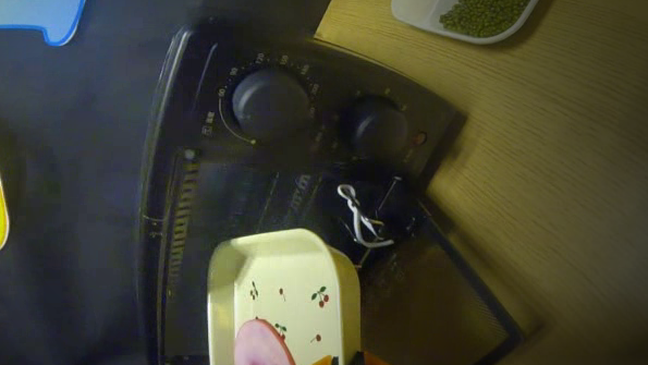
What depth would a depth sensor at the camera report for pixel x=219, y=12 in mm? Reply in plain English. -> The depth is 367 millimeters.
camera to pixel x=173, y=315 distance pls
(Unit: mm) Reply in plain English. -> Looks like 228 millimeters.
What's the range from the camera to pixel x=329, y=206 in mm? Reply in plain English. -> It's about 246 millimeters away.
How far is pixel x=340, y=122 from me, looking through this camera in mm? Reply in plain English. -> That's 197 millimeters.
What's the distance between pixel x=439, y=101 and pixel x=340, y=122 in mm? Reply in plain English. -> roughly 74 millimeters
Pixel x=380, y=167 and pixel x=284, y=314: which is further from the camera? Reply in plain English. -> Probably pixel x=380, y=167.
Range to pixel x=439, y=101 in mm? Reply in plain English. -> Approximately 219 millimeters.
